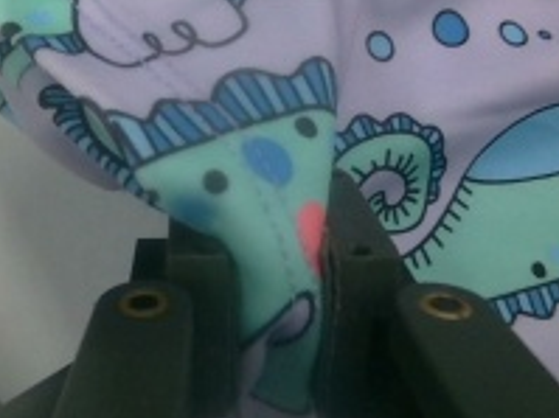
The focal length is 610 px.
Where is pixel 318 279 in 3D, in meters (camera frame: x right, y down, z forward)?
(0.005, 0.009, 0.083)

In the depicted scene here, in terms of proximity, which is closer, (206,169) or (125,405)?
(125,405)

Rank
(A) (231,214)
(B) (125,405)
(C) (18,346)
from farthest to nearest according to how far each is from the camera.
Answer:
(C) (18,346), (A) (231,214), (B) (125,405)

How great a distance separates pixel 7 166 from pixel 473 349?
0.123 m

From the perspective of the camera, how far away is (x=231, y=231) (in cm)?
8.0

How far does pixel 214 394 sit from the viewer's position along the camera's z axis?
0.081 metres

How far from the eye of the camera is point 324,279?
8.2cm

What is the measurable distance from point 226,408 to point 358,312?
0.85 inches

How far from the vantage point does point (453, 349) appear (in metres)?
0.068

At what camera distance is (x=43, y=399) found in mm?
64

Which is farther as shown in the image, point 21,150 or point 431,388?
point 21,150

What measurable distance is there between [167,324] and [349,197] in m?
0.038

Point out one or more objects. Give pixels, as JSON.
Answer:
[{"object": "cloth", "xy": [481, 88]}]

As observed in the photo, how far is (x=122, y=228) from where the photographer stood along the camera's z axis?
14.7 cm

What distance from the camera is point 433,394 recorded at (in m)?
0.064

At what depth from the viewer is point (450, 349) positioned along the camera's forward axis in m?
0.068

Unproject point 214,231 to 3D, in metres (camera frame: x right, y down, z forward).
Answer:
(-0.009, 0.003, 0.081)
